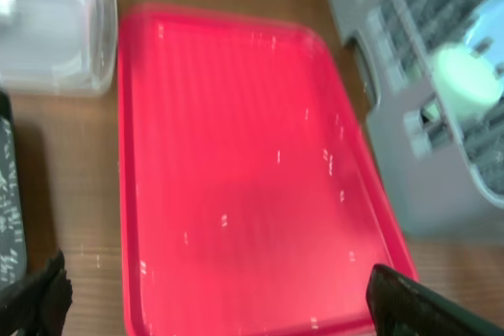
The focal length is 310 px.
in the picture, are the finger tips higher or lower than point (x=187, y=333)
Higher.
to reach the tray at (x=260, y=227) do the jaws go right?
Yes.
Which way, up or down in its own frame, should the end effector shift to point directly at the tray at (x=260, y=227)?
Down.
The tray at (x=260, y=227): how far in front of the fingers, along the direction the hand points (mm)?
Approximately 190mm.
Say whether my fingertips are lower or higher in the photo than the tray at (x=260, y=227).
Lower.
